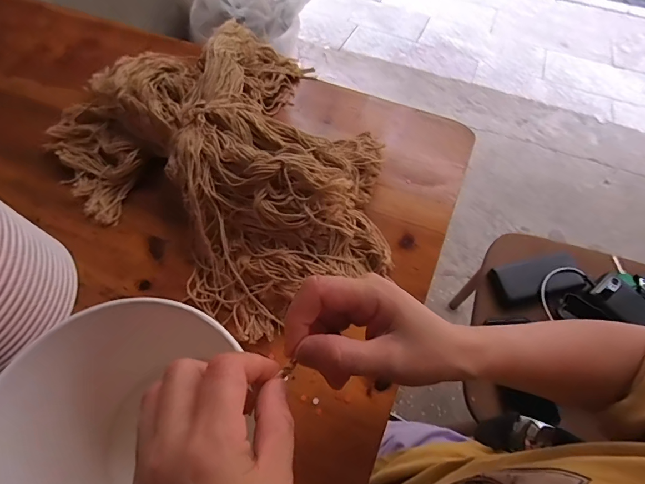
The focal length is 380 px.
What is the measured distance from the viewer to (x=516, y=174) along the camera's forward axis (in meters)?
1.271

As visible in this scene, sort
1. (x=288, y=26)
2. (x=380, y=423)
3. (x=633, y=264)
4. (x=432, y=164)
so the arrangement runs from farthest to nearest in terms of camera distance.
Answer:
(x=288, y=26)
(x=633, y=264)
(x=432, y=164)
(x=380, y=423)

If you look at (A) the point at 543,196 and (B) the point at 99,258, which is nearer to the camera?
(B) the point at 99,258

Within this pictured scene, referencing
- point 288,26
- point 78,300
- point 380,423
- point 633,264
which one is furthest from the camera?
point 288,26

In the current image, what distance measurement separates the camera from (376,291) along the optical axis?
0.764 ft

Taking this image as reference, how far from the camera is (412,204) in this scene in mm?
437

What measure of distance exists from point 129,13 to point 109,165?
0.737 metres

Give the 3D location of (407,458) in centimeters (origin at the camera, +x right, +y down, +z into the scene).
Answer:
(9.7, 24.7, 43.8)

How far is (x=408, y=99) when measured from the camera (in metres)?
1.413

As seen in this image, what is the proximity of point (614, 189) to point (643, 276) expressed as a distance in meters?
0.707

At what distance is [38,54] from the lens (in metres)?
0.538

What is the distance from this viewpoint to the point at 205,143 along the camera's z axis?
1.271 feet

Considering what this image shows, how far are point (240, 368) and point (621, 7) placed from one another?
287.7cm

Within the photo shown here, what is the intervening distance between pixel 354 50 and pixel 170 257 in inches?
62.10

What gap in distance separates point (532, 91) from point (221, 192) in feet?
5.571

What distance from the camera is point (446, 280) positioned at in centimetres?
112.6

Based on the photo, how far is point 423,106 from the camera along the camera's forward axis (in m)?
1.386

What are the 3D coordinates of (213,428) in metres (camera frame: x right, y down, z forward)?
(-0.047, 0.081, 0.167)

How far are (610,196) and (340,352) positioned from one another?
1388mm

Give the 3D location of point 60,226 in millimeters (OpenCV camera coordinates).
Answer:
(-284, -17, 418)

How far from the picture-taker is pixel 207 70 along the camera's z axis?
0.421 m

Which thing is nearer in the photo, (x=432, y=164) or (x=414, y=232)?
(x=414, y=232)

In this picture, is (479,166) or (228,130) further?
(479,166)
